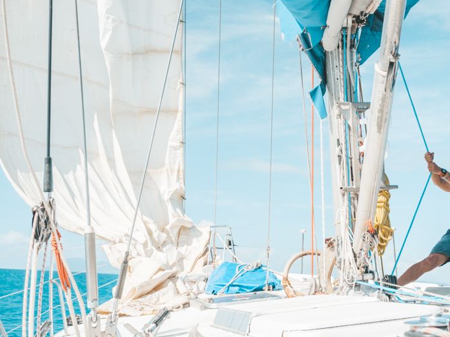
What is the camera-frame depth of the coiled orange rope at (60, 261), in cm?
300.8
